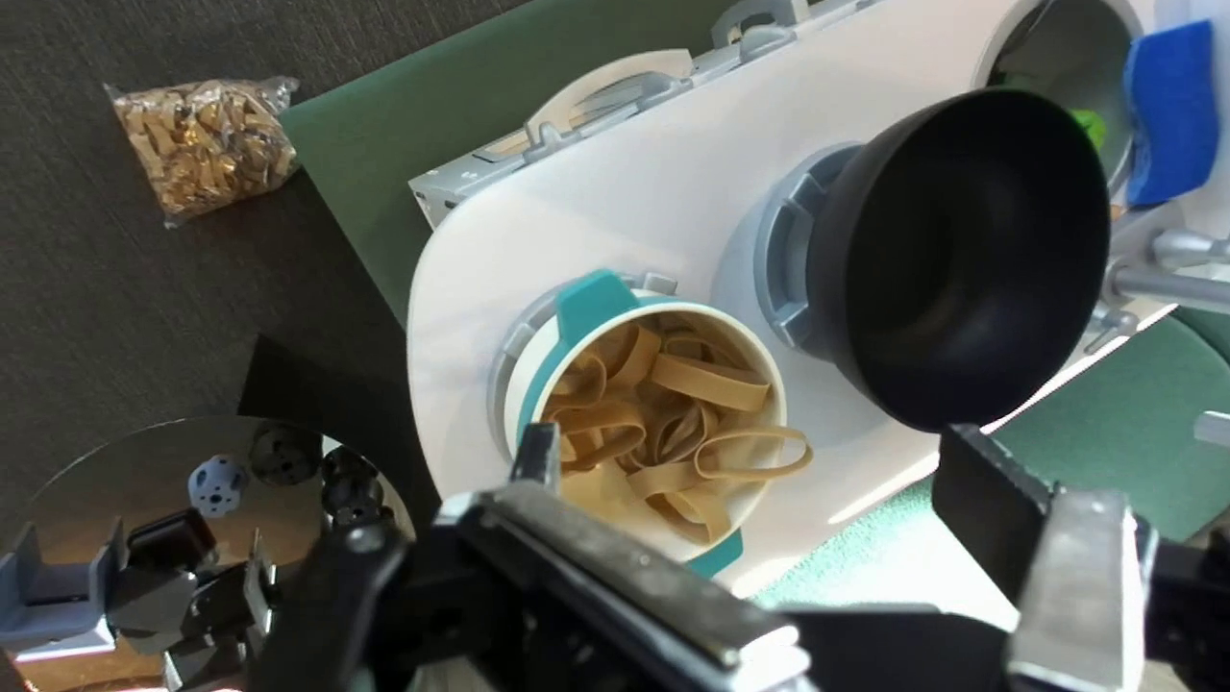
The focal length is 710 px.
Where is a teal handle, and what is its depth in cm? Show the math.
Position in the image: (591, 301)
Edges: (557, 324), (623, 283)
Span in the image = √((623 - 557)² + (324 - 283)²) = 78 px
True span ≈ 3.1 cm
Depth = focal length × true span / span in the image = 710 × 3.1 / 78 = 28.2 cm
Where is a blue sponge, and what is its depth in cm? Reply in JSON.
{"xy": [1168, 75], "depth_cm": 46.0}
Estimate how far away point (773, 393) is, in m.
0.322
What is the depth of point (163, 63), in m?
0.956
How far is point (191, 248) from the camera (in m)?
1.030
